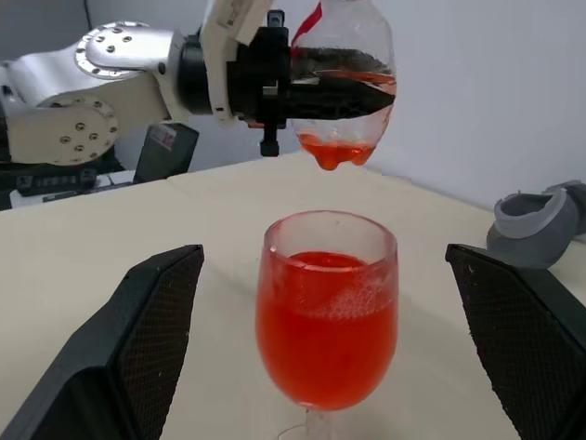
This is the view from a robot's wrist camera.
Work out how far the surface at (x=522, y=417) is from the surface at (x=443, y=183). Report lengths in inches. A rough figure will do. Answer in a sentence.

The segment joining the surface at (x=522, y=417) and the surface at (x=443, y=183) has a length of 27 inches.

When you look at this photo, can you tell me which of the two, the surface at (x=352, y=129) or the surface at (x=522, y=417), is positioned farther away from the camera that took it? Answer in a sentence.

Between the surface at (x=352, y=129) and the surface at (x=522, y=417), the one lying at greater depth is the surface at (x=352, y=129).

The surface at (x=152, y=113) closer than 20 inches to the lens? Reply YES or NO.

YES

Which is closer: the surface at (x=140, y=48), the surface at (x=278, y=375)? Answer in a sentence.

Checking the surface at (x=140, y=48) against the surface at (x=278, y=375), the one with less depth is the surface at (x=278, y=375).

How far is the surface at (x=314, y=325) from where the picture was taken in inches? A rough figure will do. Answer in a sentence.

The estimated depth of the surface at (x=314, y=325) from the camera is 6 inches.

